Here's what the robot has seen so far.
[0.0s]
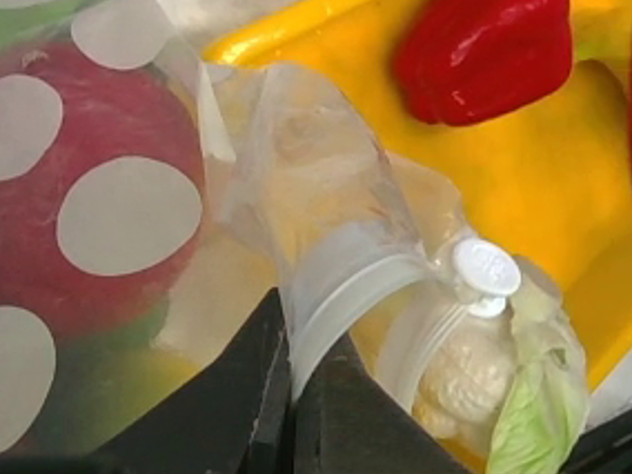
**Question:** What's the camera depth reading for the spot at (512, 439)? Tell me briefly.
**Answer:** Looks like 36.5cm.

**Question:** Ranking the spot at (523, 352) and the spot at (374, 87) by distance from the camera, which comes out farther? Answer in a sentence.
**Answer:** The spot at (374, 87) is the more distant one.

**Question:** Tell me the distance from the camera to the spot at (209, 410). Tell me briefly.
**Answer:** Somewhere near 9.3cm.

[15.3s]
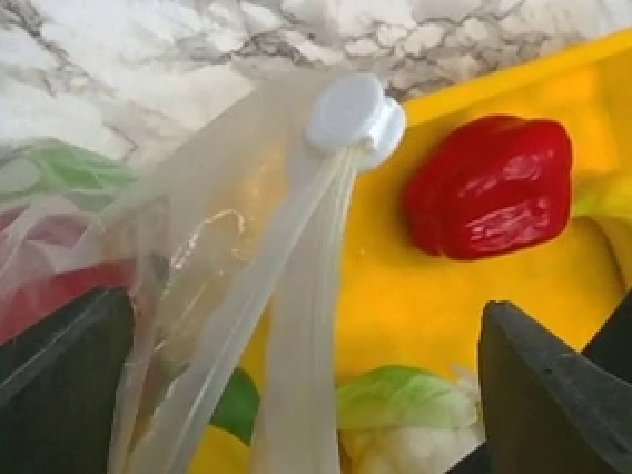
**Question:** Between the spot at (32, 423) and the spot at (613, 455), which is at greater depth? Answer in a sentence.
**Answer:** It's the spot at (32, 423).

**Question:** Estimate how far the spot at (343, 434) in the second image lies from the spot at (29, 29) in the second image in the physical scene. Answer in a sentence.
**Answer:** My estimate is 22.4cm.

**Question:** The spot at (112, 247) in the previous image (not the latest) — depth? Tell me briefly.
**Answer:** Roughly 17.6cm from the viewpoint.

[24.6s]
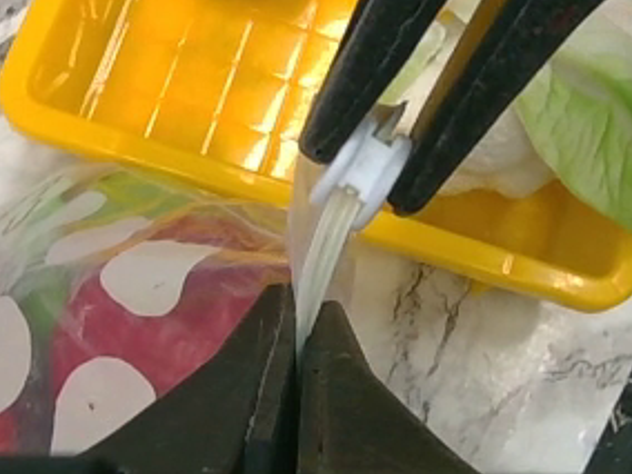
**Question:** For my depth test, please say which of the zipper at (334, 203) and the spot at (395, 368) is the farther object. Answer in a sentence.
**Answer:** That's the spot at (395, 368).

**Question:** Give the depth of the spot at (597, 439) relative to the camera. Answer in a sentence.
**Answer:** That's 36.6cm.

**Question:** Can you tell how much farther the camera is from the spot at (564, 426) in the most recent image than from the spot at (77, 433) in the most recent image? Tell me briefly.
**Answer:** 17.5cm farther.

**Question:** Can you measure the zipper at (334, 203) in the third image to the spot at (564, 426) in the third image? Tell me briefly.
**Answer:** 27.7cm or so.

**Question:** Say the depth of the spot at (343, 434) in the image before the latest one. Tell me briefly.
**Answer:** Estimated at 40.8cm.

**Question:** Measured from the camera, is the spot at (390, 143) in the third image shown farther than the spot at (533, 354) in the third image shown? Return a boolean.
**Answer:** false

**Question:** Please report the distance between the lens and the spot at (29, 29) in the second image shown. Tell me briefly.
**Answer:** Somewhere near 34.6cm.

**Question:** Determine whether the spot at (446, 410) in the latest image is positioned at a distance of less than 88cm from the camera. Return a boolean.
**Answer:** true

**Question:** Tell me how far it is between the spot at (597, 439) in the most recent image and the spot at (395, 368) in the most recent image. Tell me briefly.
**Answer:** Roughly 9.1cm in a straight line.

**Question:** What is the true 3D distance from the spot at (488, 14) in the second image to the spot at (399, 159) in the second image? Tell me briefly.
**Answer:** Around 12.7cm.

